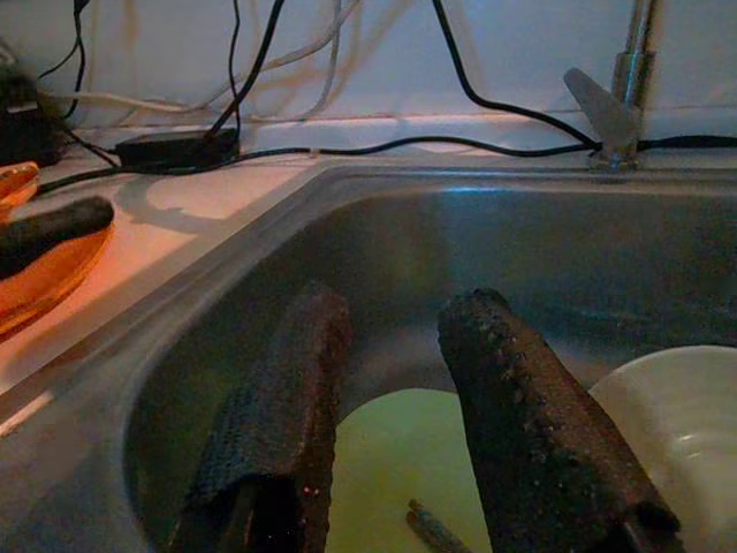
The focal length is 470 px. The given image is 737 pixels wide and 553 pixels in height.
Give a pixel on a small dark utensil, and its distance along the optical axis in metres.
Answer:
(431, 528), 0.290 metres

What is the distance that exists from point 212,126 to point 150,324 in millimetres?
377

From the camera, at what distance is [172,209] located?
41.0cm

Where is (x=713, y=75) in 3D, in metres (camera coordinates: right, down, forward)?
(0.287, -0.161, 0.382)

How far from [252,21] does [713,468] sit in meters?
0.536

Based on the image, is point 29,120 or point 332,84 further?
point 29,120

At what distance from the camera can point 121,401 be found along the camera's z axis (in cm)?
18.8

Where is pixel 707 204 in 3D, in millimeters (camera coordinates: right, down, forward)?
(252, -48, 341)

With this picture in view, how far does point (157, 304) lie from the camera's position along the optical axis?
251mm

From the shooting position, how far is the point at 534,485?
62 millimetres

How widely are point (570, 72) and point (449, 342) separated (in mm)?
325

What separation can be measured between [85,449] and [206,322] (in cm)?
9.8

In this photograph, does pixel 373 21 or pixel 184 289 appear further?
pixel 373 21

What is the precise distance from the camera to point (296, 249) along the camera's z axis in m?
0.341

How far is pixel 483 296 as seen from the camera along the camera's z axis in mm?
95

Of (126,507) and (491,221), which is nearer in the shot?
(126,507)

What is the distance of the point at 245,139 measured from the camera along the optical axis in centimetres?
53.9

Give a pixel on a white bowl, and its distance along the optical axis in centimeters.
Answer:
[679,427], 30.3 centimeters

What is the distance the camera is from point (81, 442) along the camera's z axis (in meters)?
0.166
